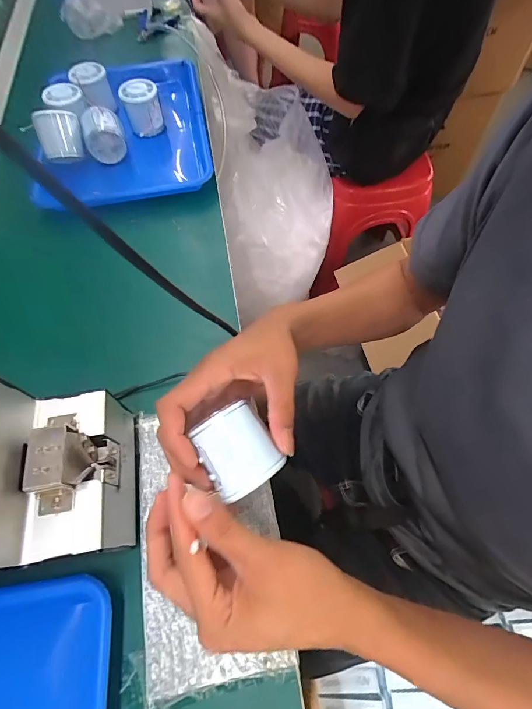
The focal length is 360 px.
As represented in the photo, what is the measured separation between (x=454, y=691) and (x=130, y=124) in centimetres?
76.5

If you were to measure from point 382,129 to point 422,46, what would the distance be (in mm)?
134

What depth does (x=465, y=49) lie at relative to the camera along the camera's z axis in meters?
0.613

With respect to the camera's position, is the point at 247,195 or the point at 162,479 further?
the point at 247,195

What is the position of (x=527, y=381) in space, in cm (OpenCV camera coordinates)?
(17.7, 1.8, 24.2)

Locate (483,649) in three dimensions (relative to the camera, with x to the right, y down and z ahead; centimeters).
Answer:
(15.6, 21.1, 26.0)

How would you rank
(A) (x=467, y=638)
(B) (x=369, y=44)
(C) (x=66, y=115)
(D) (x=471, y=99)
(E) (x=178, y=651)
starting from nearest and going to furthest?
(A) (x=467, y=638) → (E) (x=178, y=651) → (C) (x=66, y=115) → (B) (x=369, y=44) → (D) (x=471, y=99)

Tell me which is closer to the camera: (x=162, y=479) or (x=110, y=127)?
(x=162, y=479)

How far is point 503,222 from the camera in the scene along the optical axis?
0.250 meters

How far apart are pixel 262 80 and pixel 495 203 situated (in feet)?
4.512

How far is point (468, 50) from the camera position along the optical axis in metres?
0.619

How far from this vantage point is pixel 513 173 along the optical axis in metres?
0.242

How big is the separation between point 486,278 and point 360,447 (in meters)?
0.319

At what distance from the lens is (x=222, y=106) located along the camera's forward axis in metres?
0.731

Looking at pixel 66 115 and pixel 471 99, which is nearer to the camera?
pixel 66 115

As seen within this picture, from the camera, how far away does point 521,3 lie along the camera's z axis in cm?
86.4

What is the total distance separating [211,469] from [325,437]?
315mm

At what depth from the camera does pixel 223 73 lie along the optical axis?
797 mm

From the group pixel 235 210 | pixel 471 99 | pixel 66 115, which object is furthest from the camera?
pixel 471 99

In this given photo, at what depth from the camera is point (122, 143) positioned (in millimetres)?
524

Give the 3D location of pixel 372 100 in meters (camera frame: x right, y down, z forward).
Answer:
(0.188, -0.449, 0.626)

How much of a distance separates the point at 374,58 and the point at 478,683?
76.7 cm

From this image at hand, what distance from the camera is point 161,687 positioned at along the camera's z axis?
283 millimetres
